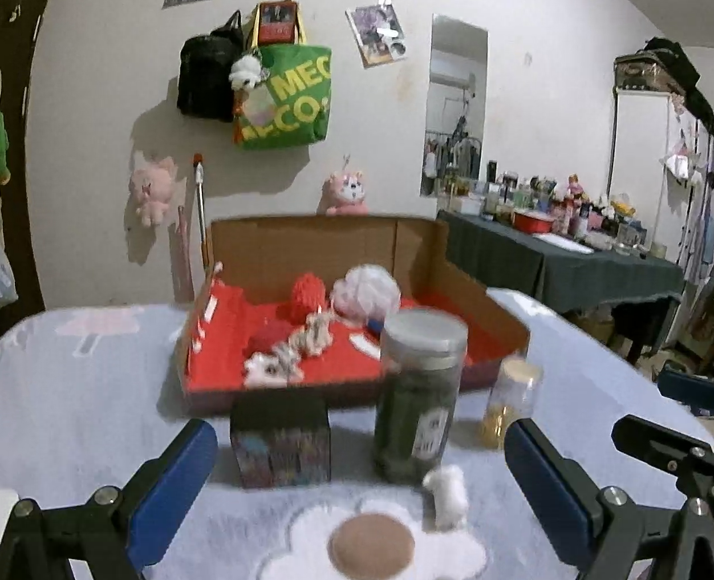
- What's the distance from my viewpoint to the spot at 295,367?
A. 16 centimeters
B. 7 centimeters
C. 36 centimeters
D. 3 centimeters
- C
- Order the spot at 236,97 and the spot at 539,557 by distance to the camera: which is closest?
A. the spot at 539,557
B. the spot at 236,97
- A
- What depth would a depth sensor at the camera report for the spot at 571,305?
A. 294 centimeters
B. 171 centimeters
C. 99 centimeters
- C
- Which has more distance from the camera: the spot at 377,324 or the spot at 339,182?
A. the spot at 377,324
B. the spot at 339,182
- B
- I need to know: is the spot at 284,408 over 50 centimeters from the camera?
A. No
B. Yes
- A
